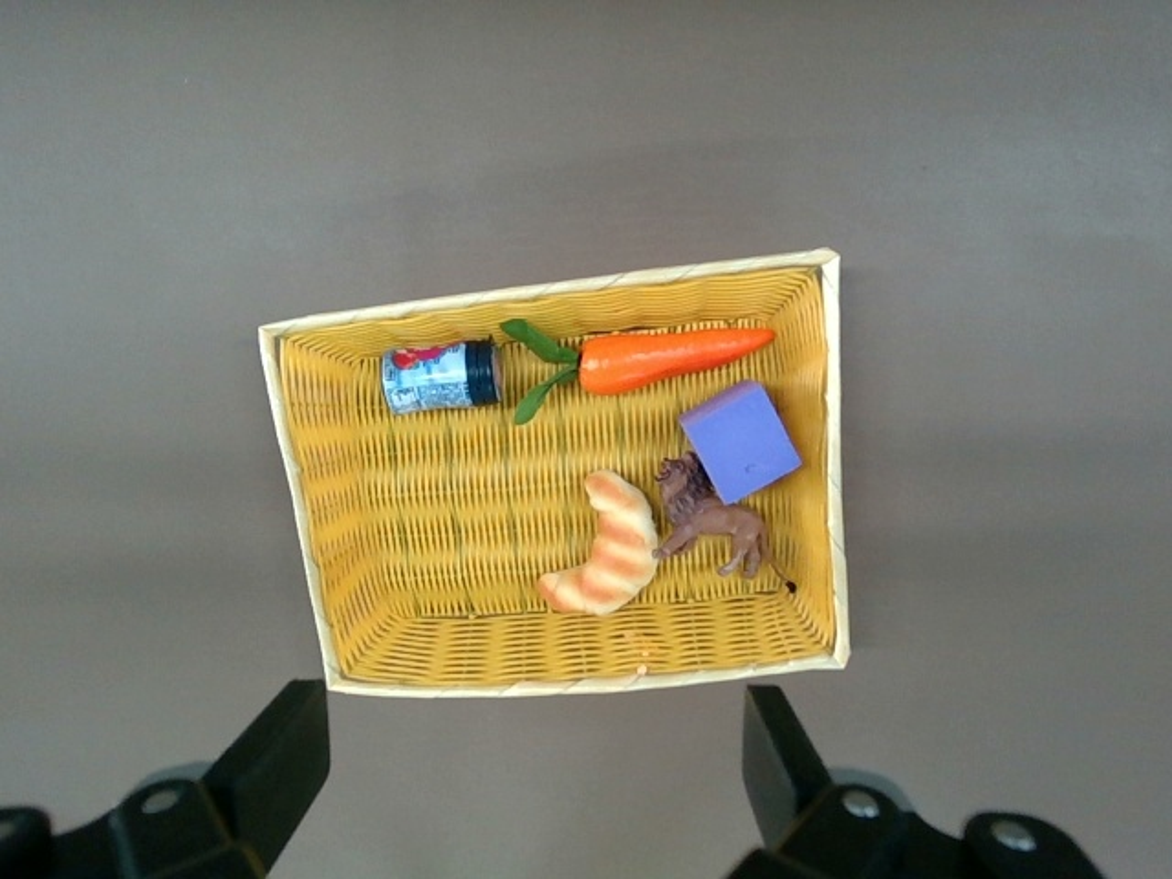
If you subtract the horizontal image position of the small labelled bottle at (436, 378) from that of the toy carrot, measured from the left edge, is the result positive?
yes

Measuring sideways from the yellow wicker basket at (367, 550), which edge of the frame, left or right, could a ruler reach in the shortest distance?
left

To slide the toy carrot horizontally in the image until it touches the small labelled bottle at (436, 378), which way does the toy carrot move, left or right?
left

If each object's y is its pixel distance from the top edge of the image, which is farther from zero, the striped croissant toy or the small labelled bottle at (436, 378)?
the striped croissant toy

